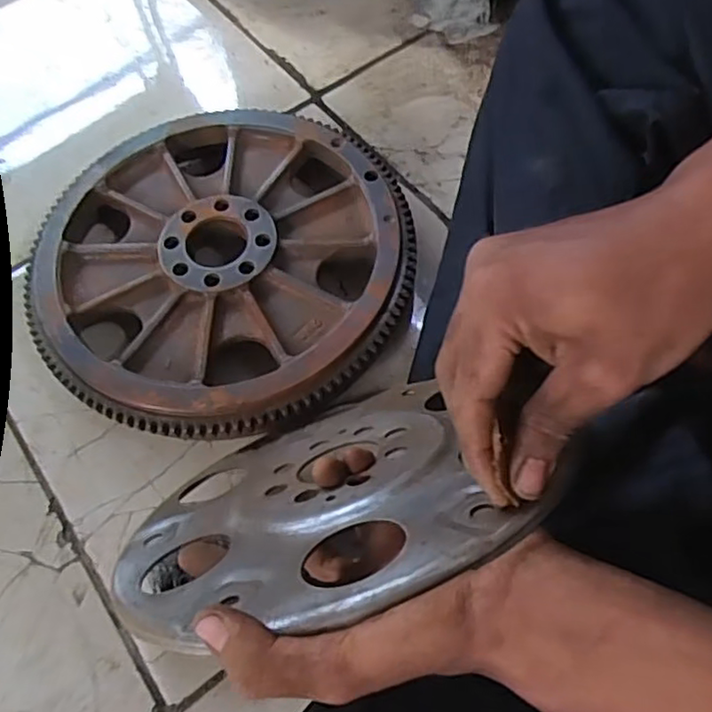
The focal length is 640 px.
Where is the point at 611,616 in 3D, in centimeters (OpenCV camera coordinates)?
(9.2, 9.4, 23.2)

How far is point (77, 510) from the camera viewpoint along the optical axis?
1.585ft

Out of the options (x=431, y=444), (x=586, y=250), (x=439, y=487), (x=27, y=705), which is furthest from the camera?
(x=27, y=705)

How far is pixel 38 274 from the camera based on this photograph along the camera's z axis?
20.66 inches

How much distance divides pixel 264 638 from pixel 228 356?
0.29 metres

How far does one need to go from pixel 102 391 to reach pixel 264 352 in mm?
123

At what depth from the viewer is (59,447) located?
1.658 feet

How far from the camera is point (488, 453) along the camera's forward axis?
0.26 m

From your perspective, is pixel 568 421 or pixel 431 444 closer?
pixel 568 421

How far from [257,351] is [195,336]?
0.05 meters

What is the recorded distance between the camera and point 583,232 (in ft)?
0.80

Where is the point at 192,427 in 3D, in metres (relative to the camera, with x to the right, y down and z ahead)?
(-0.119, 0.052, 0.469)

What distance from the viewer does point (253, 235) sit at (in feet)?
1.77

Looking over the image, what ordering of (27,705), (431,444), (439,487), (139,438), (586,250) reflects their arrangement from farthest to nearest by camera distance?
(139,438)
(27,705)
(431,444)
(439,487)
(586,250)

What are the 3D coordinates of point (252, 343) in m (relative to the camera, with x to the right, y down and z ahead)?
(-0.082, -0.010, 0.508)

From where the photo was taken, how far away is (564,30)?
40.8cm

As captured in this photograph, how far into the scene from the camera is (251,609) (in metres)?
0.26

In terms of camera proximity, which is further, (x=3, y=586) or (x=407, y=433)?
(x=3, y=586)

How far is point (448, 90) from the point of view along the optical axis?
67.4 centimetres

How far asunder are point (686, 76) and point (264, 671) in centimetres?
36.3

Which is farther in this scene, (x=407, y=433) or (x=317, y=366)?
(x=317, y=366)

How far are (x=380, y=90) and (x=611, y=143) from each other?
0.38 metres

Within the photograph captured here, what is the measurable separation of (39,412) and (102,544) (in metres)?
0.13
